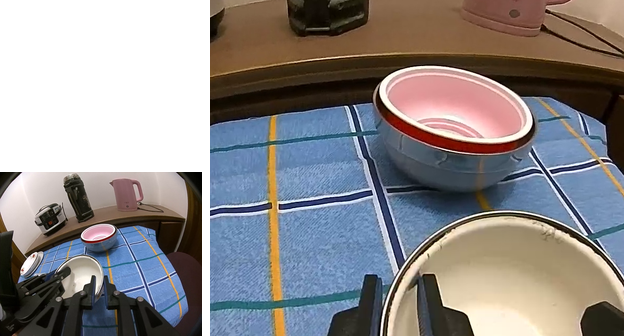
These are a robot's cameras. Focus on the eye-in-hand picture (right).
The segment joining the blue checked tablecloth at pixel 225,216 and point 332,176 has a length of 90 millimetres.
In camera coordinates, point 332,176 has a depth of 250 millimetres.
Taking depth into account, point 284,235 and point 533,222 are 160 millimetres apart.
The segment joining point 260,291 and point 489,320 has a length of 135 millimetres.
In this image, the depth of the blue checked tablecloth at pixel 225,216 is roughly 206 millimetres.
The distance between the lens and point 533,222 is 130 millimetres.
